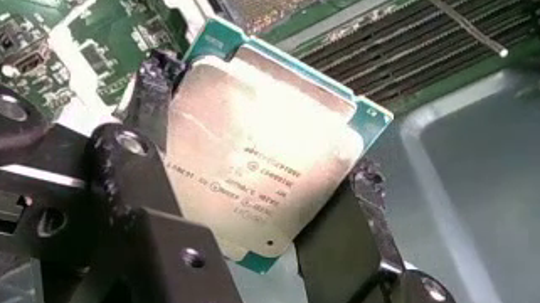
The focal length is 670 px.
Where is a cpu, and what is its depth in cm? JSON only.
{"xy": [258, 169], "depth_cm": 14.7}
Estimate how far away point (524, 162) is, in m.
0.248
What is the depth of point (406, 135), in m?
0.292
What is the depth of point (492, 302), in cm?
20.6
